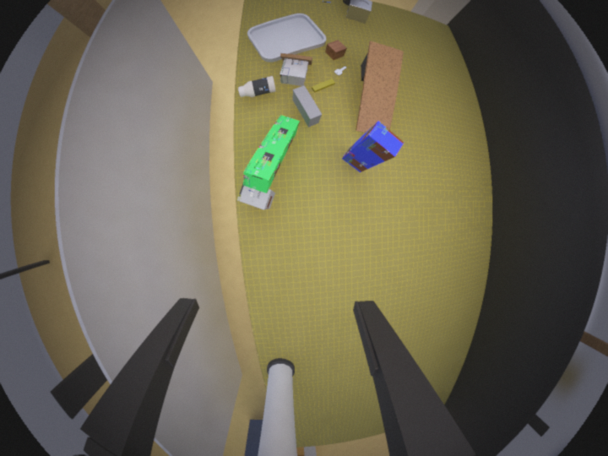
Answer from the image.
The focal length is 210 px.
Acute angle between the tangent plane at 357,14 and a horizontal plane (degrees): 90 deg
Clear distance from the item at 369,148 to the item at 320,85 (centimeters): 18.6 cm
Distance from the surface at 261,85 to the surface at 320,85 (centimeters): 16.1 cm
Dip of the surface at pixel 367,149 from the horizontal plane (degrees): 90 deg
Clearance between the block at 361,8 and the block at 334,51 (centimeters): 18.1 cm
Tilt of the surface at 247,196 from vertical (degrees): 90 deg
